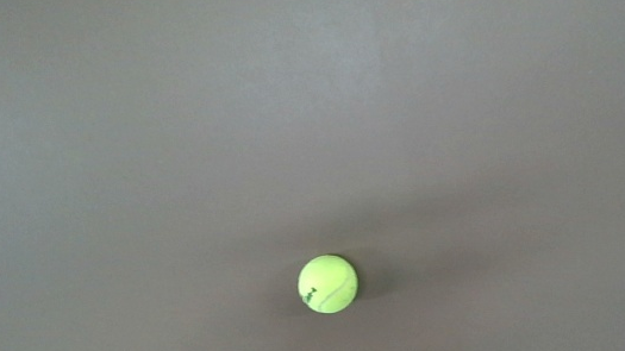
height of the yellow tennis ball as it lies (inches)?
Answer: I'd say 2.2 inches.
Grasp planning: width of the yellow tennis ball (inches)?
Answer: It's about 2.6 inches across.
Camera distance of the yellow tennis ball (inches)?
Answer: Roughly 20.0 inches.
